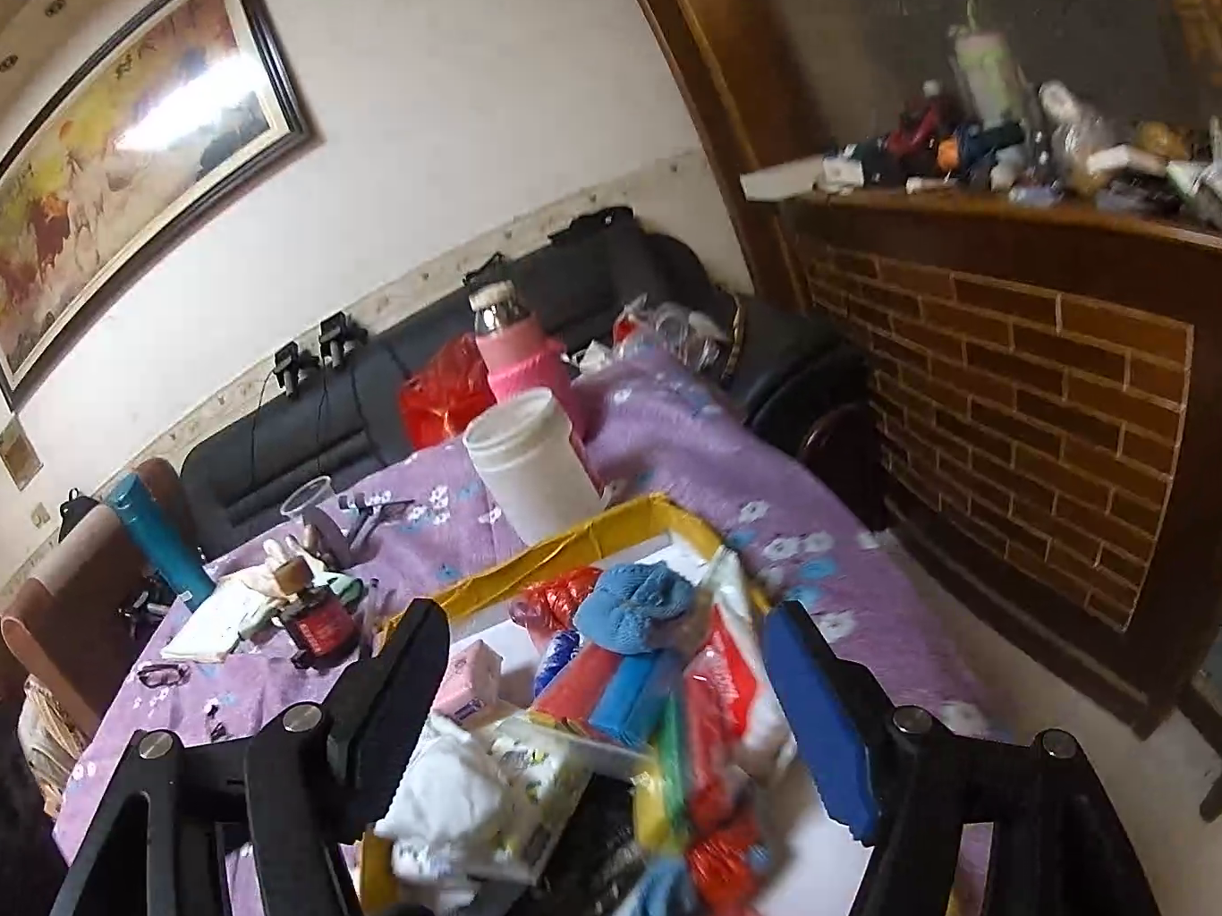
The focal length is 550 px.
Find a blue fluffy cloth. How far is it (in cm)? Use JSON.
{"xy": [634, 600], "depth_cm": 26.5}
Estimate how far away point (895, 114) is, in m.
0.89
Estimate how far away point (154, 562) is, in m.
0.60
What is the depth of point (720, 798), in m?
0.17
